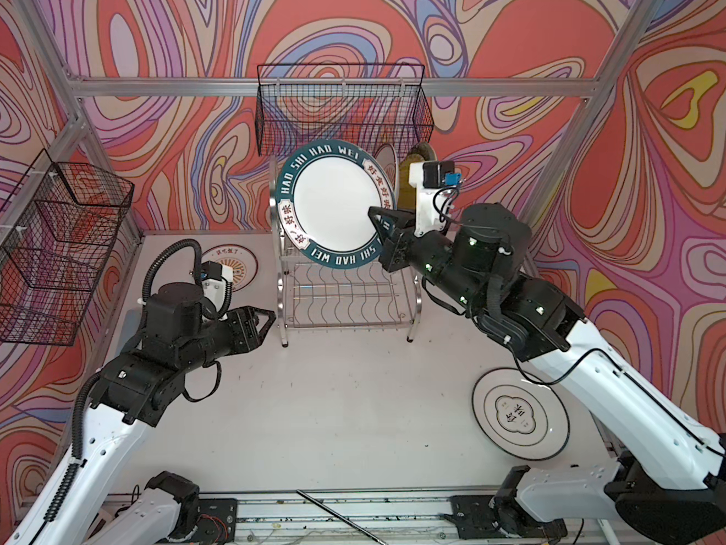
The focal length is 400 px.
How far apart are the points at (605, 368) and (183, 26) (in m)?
0.936
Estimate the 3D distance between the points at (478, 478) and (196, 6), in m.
1.108
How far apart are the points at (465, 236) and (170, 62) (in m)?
0.788
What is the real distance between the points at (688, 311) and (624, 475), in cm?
40.3
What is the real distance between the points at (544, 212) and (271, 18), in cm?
89.7
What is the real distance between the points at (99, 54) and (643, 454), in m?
1.129
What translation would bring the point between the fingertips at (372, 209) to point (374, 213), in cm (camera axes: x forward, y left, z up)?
-1.0, -0.2, -0.8
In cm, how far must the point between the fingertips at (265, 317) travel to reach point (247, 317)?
8.3
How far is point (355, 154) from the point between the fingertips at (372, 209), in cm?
8.4
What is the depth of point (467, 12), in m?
0.826
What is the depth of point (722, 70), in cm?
65.2
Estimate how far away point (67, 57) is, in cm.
86.7
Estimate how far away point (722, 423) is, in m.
0.655
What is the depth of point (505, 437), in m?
0.844
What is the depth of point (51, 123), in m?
0.877
